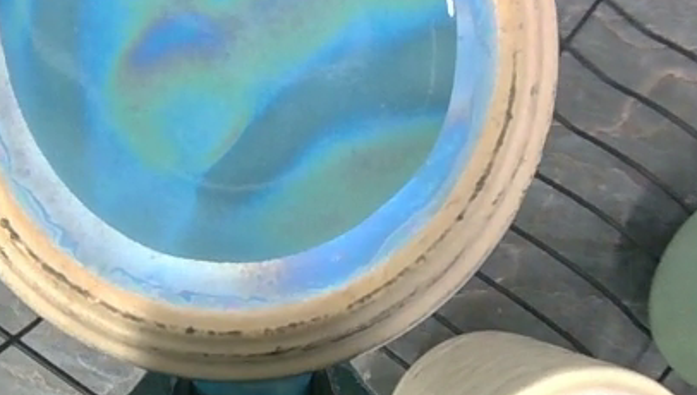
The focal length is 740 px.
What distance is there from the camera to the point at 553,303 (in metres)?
0.369

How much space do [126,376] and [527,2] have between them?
0.292 m

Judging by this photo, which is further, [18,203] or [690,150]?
[690,150]

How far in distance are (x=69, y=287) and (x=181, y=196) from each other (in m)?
0.018

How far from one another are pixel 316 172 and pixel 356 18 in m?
0.018

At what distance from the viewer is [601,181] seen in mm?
374

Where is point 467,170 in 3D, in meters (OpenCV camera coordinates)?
(0.014, -0.003, 0.093)

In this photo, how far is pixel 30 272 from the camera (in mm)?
86

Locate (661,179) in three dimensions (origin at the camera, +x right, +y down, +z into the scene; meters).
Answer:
(0.149, -0.007, 0.379)

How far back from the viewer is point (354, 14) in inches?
3.49

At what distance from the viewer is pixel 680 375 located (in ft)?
1.129

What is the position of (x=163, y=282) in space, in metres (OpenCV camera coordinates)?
(-0.023, 0.010, 0.088)

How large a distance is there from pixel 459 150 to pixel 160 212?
0.120ft

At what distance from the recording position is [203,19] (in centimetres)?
8.6

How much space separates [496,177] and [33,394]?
30.2cm

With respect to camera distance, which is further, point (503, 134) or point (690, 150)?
point (690, 150)

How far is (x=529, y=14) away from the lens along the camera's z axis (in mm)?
95

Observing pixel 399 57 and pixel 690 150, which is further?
pixel 690 150

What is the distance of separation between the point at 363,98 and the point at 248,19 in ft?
0.053

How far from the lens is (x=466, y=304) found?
1.185 feet

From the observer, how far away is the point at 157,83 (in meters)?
0.085
